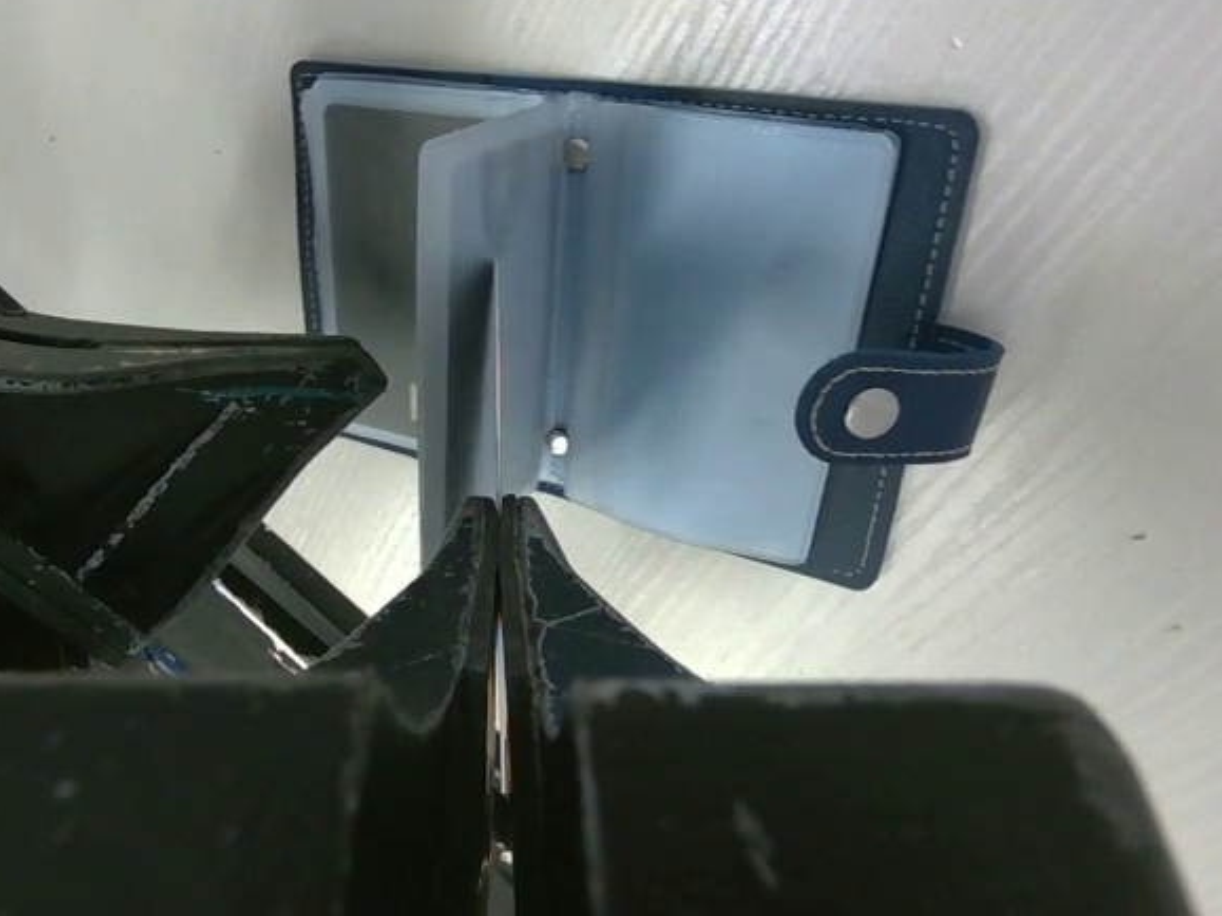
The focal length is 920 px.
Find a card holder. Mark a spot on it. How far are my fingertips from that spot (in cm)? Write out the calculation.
Where the fingertips would meet: pixel (498, 515), depth ≈ 15.0 cm
Card holder: pixel (634, 260), depth ≈ 19.7 cm
Ahead = object depth − fingertip depth = 19.7 − 15.0 = 4.7 cm
Right of the fingertips ≈ 2.9 cm
Down from the fingertips ≈ -5.0 cm
Distance = √(ahead² + right² + down²) = √(4.7² + 2.9² + (-5.0)²) = 7.4 cm
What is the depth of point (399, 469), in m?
0.268
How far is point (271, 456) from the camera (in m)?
0.209
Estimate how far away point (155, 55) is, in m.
0.257
